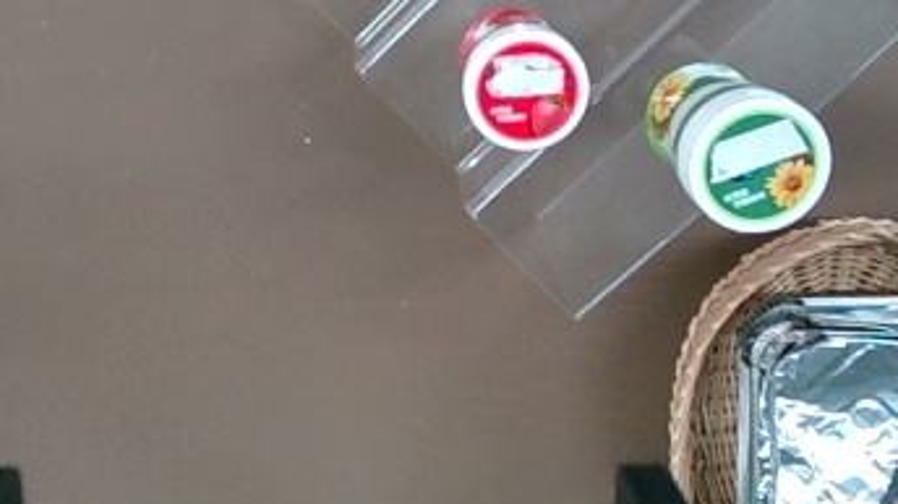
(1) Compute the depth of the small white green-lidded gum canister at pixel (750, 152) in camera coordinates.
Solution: 38 cm
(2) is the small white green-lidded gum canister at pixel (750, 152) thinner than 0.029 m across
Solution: No
